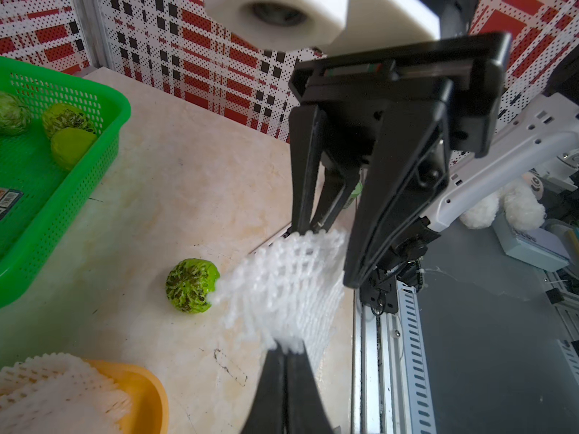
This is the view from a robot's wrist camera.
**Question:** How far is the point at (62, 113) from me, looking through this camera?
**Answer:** Approx. 387 mm.

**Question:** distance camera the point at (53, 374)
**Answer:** Approx. 199 mm.

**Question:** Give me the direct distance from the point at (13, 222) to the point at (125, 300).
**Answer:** Approx. 192 mm.

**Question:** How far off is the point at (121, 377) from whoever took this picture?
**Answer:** Approx. 245 mm.

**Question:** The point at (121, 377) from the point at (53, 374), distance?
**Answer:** Approx. 61 mm.

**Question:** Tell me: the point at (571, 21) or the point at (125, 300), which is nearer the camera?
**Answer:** The point at (125, 300).

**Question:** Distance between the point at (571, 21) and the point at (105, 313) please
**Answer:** Approx. 882 mm.

